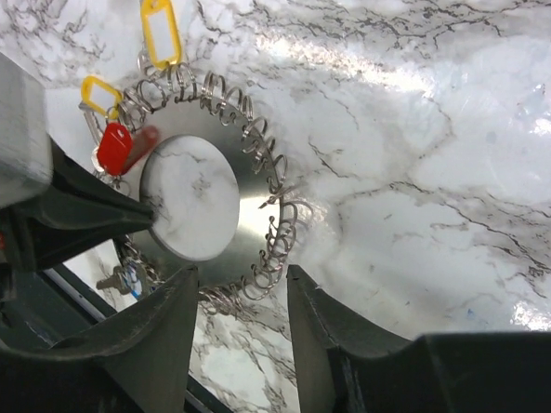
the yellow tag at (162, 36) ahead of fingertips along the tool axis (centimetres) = 16.8
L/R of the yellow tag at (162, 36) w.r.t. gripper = left
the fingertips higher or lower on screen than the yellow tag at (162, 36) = lower
